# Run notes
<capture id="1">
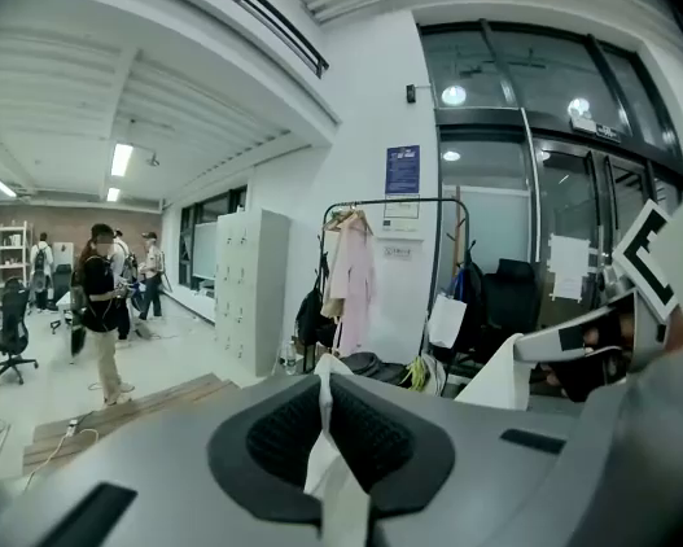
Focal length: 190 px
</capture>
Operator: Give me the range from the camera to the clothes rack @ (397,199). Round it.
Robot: The scene depth at the clothes rack @ (397,199) is 1.3 m.
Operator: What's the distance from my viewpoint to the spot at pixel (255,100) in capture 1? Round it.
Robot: The z-distance from the camera to the spot at pixel (255,100) in capture 1 is 1.2 m.
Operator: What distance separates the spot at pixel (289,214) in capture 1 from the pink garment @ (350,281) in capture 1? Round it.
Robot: As the crow flies, the spot at pixel (289,214) in capture 1 to the pink garment @ (350,281) in capture 1 is 1.4 m.
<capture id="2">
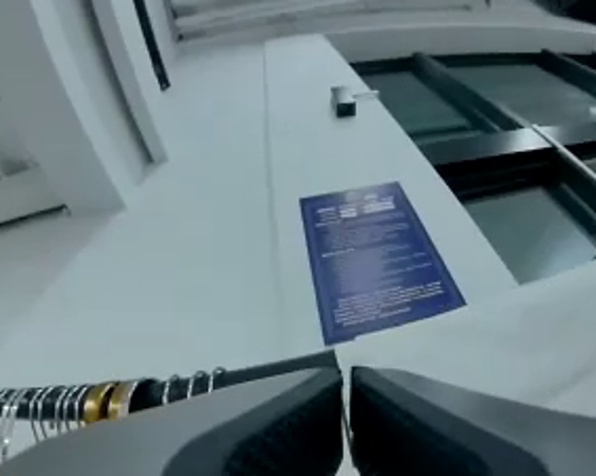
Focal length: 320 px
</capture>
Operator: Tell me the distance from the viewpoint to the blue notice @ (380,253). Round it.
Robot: The camera sees the blue notice @ (380,253) at a depth of 0.7 m.
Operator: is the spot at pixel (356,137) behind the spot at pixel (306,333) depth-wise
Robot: Yep.
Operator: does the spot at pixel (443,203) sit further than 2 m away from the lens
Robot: Nope.
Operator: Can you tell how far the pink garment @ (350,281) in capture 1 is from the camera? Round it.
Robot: Relative to the camera, the pink garment @ (350,281) in capture 1 sits at a depth of 1.3 m.
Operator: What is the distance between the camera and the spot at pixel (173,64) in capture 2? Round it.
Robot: The spot at pixel (173,64) in capture 2 sits 2.6 m from the camera.
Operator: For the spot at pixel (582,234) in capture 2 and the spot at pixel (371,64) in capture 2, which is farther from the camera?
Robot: For the spot at pixel (582,234) in capture 2 versus the spot at pixel (371,64) in capture 2, the deeper object is the spot at pixel (371,64) in capture 2.
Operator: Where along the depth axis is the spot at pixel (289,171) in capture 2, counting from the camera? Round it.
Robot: The z-distance from the camera to the spot at pixel (289,171) in capture 2 is 1.0 m.
